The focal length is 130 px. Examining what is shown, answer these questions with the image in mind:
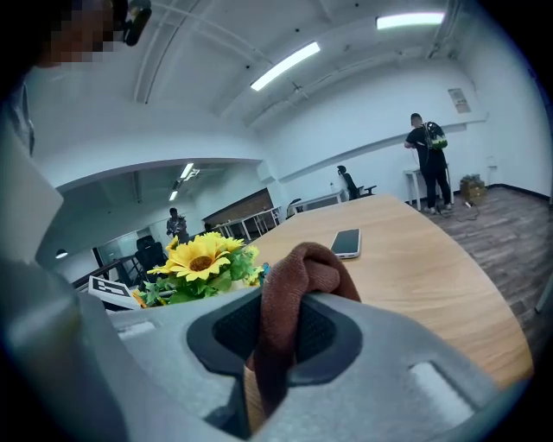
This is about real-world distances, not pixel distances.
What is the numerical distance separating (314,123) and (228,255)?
3.385 metres

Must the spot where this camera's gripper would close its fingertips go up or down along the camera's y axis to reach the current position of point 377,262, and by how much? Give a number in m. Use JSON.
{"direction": "down", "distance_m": 0.034}

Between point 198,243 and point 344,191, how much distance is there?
9.849 ft

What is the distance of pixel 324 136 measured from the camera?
8.313ft

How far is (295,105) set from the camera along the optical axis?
8.255ft

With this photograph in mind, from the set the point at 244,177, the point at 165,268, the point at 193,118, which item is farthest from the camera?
the point at 244,177

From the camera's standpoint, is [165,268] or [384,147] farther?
[384,147]

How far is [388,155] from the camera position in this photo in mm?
2032

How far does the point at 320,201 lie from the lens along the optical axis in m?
3.203

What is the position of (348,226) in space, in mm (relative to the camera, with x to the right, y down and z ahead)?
(274, 19, 474)

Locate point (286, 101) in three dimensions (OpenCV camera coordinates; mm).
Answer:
(174, -2737, 2322)

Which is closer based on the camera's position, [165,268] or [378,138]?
[165,268]

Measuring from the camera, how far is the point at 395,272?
182mm

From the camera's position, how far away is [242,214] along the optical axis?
15.643 feet

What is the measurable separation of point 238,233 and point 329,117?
4.879 m

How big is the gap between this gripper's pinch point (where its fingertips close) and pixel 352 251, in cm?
25.8

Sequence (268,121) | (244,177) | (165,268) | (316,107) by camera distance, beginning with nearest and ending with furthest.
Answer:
(165,268)
(316,107)
(268,121)
(244,177)

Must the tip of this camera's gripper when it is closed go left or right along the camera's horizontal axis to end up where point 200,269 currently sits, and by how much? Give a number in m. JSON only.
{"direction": "left", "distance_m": 0.115}

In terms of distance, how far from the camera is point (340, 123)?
224.1 centimetres

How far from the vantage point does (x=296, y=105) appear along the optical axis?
8.217 ft

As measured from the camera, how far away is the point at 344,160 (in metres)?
2.575

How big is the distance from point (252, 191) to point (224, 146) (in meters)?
1.904

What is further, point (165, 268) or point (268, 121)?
point (268, 121)

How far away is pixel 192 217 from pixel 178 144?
14.829ft

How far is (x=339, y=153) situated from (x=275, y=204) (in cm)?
216.2

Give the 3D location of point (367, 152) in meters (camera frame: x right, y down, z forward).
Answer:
(1.879, -1.473, 2.244)

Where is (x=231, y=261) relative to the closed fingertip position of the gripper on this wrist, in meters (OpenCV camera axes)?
(-0.069, 0.009, 0.088)
